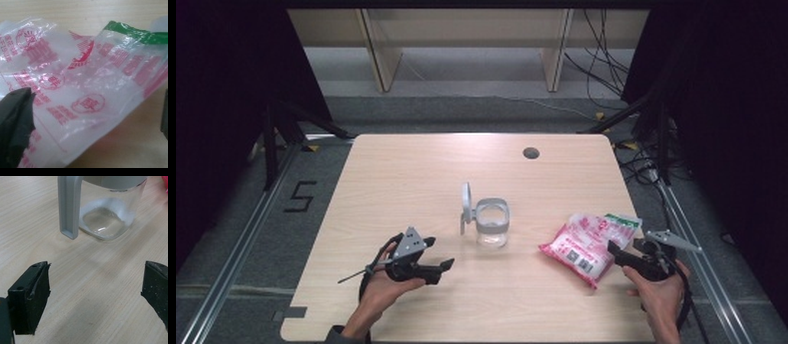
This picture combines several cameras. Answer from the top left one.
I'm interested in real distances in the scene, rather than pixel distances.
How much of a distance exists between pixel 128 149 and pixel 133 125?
0.019 m

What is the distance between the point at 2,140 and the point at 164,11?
0.641 feet

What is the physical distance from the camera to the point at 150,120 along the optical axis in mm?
144

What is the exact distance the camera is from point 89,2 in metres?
0.239

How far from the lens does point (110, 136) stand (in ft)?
0.468

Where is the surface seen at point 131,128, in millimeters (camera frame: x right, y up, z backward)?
(33, -31, -143)

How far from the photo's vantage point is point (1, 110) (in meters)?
0.076

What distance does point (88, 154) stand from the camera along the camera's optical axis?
0.452ft

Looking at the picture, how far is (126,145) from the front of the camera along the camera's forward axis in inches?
5.34

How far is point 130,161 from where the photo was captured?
0.127 metres

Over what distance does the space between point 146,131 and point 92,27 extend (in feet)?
0.391

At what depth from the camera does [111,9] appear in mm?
222

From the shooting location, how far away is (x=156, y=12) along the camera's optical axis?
0.205 meters

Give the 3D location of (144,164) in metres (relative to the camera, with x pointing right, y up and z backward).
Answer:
(0.037, -0.049, -0.124)

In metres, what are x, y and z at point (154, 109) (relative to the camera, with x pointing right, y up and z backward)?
(0.051, -0.018, -0.149)

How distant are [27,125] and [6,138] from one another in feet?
0.066
